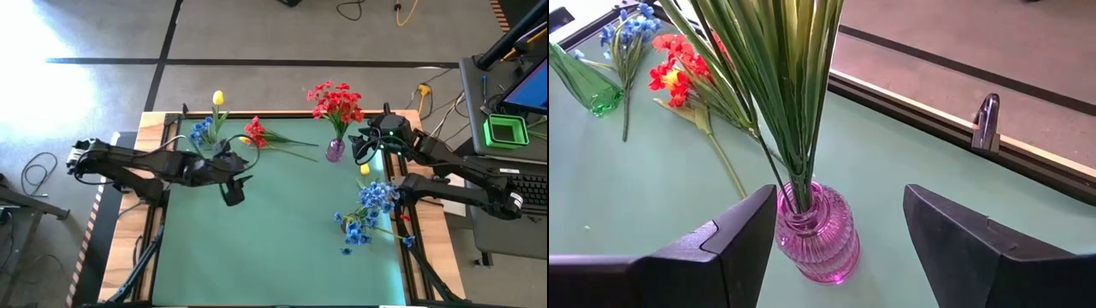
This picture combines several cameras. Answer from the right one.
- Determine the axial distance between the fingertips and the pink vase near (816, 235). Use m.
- Looks like 0.056 m.
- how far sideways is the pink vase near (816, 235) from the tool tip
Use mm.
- I'd say 14 mm left.
